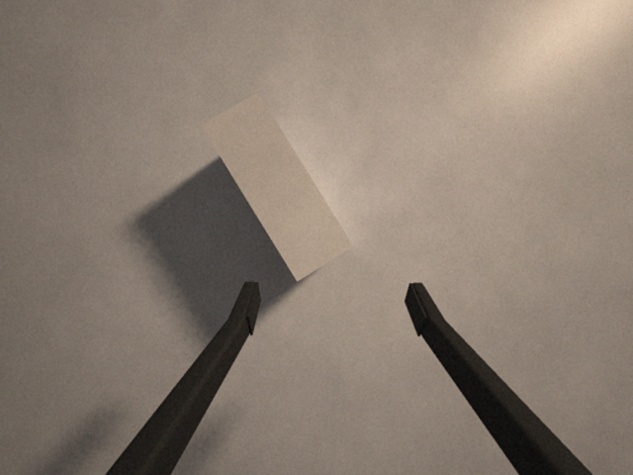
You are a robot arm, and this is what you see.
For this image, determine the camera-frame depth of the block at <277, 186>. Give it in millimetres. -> 161 mm
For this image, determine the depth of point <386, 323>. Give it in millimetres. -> 208 mm
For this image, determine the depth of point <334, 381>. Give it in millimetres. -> 203 mm
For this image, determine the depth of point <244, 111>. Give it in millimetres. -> 163 mm
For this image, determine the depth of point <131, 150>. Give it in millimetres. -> 205 mm
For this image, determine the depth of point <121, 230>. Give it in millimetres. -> 201 mm
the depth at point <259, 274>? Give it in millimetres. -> 205 mm
